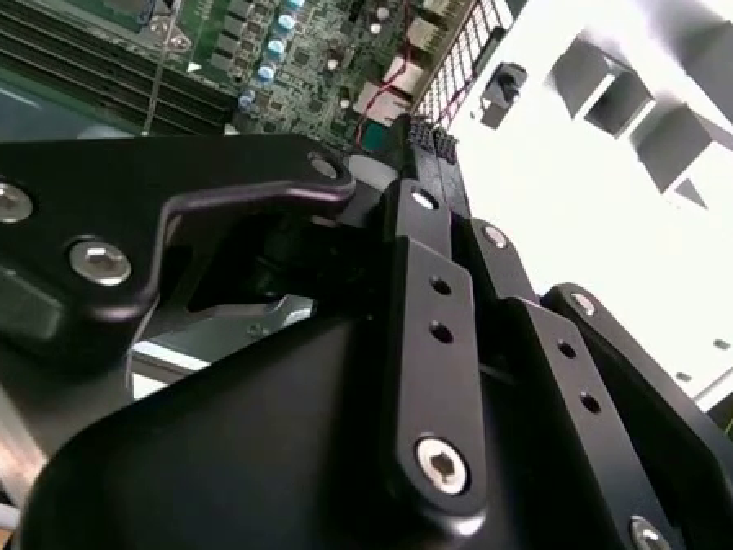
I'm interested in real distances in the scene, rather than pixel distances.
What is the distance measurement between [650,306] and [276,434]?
0.437m

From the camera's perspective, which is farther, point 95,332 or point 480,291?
point 480,291

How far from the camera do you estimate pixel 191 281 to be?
10.2cm

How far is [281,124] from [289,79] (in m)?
0.027

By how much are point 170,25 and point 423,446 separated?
1.007 ft

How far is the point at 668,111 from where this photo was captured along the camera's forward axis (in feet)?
1.179

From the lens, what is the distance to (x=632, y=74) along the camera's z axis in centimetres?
33.4

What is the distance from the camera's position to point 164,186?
92 millimetres

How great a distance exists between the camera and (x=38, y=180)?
0.263 feet

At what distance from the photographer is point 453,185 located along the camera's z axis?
0.490 ft

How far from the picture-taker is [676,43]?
0.335 metres

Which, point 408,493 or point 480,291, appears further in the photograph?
point 480,291

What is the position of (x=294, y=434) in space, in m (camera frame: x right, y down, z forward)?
(-0.008, 0.018, 0.073)

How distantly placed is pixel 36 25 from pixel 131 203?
0.985 feet

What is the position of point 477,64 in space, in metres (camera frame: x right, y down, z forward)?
(0.033, -0.062, 0.192)

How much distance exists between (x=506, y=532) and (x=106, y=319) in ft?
0.173

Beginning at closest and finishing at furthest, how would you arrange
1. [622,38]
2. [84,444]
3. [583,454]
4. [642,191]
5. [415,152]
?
[84,444]
[583,454]
[415,152]
[622,38]
[642,191]

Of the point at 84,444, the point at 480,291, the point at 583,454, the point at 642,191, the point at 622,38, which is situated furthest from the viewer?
the point at 642,191

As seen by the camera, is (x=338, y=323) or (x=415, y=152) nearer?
(x=338, y=323)

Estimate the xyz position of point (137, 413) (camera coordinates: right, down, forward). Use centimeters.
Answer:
(-2.4, 1.4, 6.7)

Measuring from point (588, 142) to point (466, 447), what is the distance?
339 mm

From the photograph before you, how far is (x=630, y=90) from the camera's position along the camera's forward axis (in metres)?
0.329

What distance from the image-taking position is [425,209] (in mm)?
127
